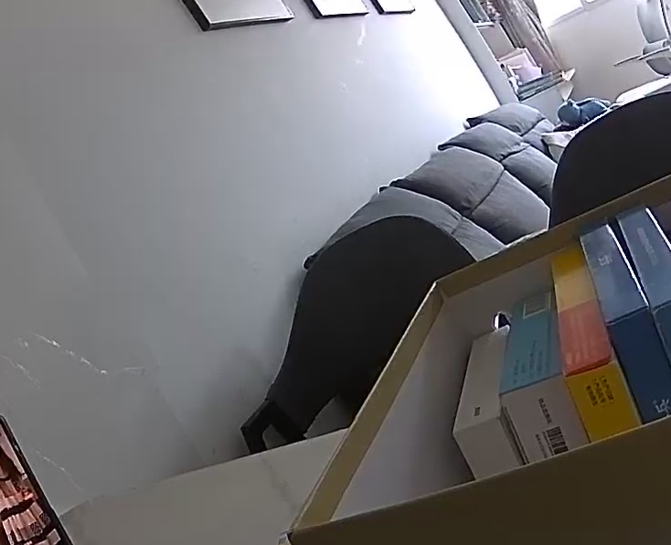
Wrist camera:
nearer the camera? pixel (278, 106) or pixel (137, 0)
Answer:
Closer: pixel (137, 0)
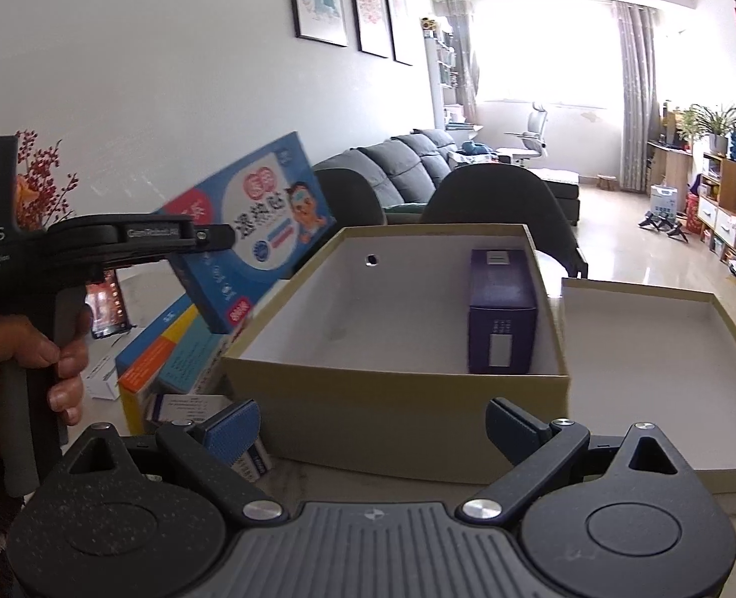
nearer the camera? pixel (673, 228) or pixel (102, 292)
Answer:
Closer: pixel (102, 292)
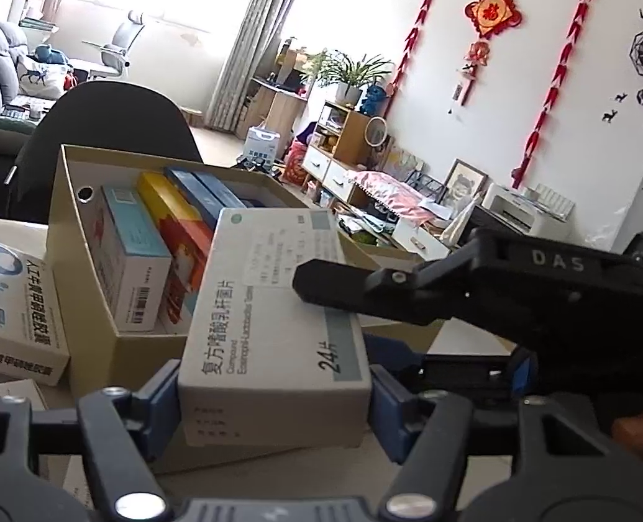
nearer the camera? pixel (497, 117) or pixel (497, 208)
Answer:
Closer: pixel (497, 208)
